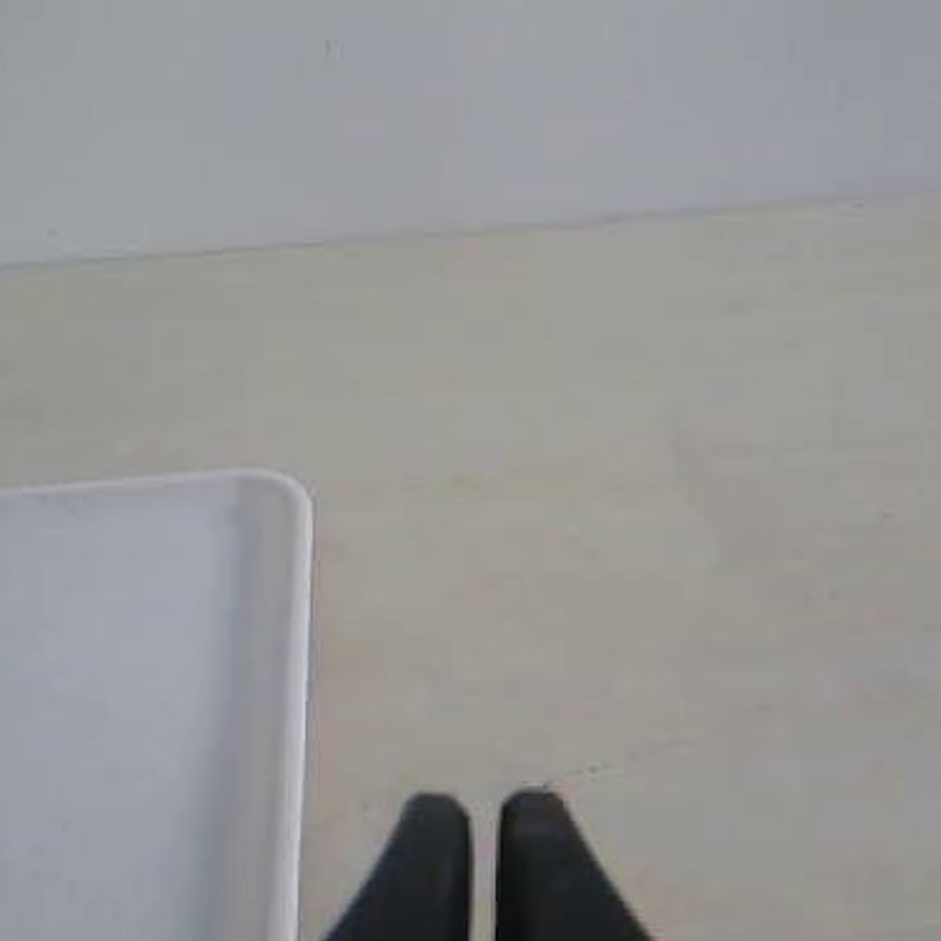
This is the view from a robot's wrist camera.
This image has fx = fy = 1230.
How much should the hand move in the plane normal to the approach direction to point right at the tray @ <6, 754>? 5.5 in to the left and 4.3 in down
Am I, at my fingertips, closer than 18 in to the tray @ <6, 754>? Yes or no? yes
